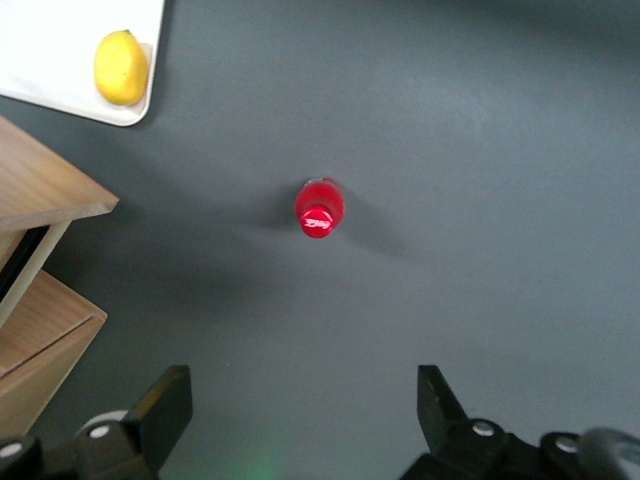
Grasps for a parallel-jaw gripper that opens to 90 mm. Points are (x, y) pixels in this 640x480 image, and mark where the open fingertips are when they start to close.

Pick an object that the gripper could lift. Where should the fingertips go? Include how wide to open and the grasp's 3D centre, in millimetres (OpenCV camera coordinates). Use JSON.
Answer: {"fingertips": [[285, 233], [351, 193]], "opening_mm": 72, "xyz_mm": [-6, -25, 357]}

